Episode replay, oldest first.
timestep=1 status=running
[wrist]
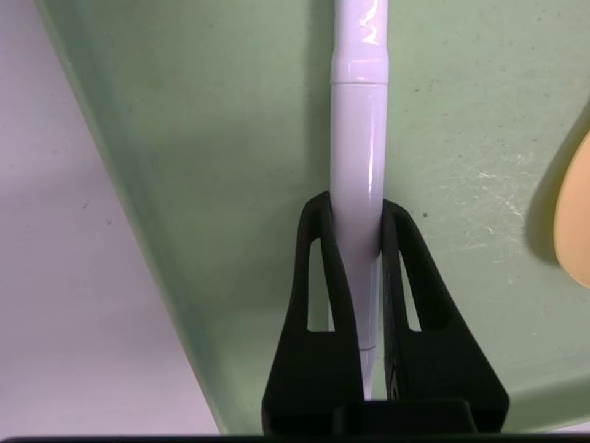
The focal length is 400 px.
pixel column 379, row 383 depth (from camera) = 17.2 centimetres
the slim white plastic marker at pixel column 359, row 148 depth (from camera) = 13.2 centimetres
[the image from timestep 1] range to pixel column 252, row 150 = 12.5 centimetres
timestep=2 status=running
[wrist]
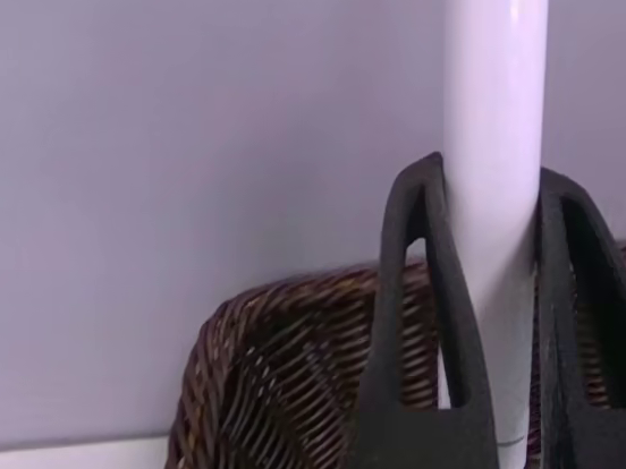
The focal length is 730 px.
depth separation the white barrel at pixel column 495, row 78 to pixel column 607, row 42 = 10.8 centimetres
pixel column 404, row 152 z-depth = 24.5 centimetres
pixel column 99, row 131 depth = 25.0 centimetres
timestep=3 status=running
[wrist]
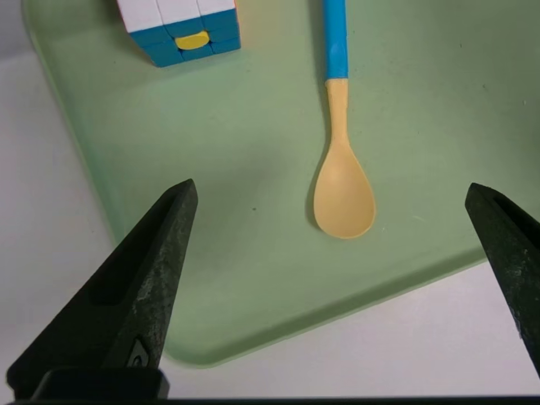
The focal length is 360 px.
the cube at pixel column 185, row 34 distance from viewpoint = 20.0 centimetres
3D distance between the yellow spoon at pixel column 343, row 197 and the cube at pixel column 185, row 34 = 13.4 centimetres
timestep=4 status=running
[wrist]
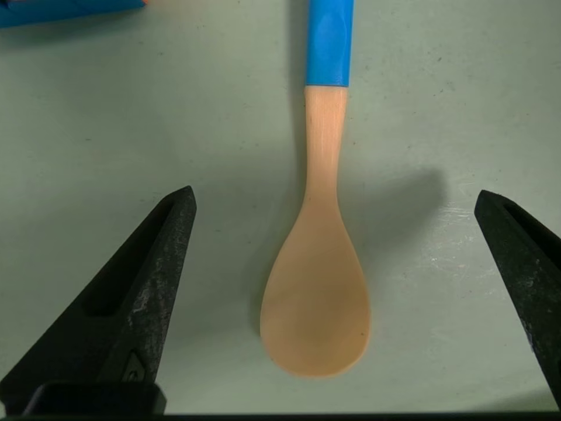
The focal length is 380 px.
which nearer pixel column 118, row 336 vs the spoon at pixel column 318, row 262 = Pixel column 118, row 336
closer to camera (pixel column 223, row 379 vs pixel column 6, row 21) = Pixel column 6, row 21
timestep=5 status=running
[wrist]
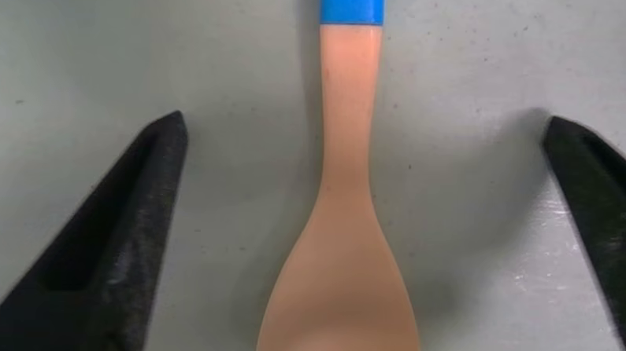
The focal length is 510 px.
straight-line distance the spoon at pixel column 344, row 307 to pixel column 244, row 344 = 2.8 centimetres
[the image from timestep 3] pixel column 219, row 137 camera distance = 24.1 centimetres
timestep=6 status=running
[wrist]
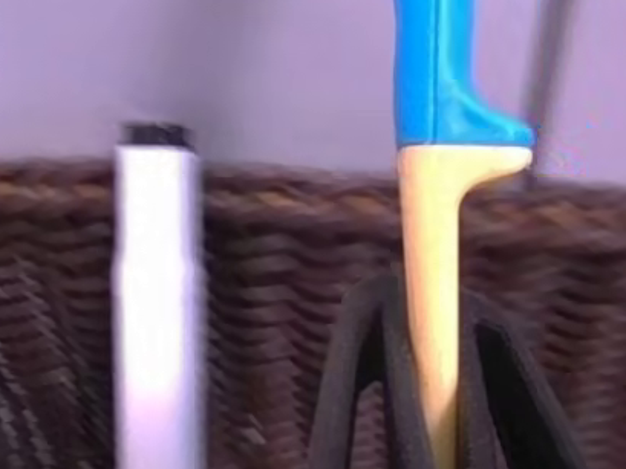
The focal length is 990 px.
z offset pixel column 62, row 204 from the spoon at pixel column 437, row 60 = 11.9 centimetres
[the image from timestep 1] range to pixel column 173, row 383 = 15.1 centimetres
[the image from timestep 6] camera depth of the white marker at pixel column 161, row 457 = 20.0 centimetres
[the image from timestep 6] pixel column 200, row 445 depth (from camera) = 20.4 centimetres
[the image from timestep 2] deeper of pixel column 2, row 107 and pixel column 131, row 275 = Pixel column 131, row 275
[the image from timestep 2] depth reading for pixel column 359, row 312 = 27.9 centimetres
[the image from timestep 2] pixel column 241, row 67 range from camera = 22.8 centimetres
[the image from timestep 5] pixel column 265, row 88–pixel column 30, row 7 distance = 5.6 centimetres
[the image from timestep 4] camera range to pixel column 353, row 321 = 13.9 centimetres
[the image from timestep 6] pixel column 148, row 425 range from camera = 19.9 centimetres
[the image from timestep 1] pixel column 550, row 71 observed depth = 11.4 centimetres
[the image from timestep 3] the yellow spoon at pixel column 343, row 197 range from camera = 23.6 centimetres
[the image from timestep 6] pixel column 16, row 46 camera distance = 20.9 centimetres
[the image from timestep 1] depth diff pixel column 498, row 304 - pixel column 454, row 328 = 3.9 centimetres
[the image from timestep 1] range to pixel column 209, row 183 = 12.9 centimetres
